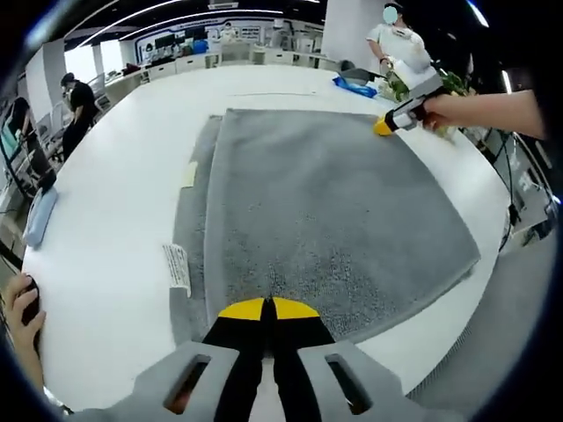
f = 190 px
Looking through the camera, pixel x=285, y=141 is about 22.2 centimetres away.
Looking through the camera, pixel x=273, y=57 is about 190.7 centimetres away.
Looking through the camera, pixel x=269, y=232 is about 14.6 centimetres away.
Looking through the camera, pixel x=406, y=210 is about 17.1 centimetres away.
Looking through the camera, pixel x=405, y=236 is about 15.1 centimetres away.
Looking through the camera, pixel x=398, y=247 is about 14.4 centimetres away.
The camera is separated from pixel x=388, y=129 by 26.2 centimetres.
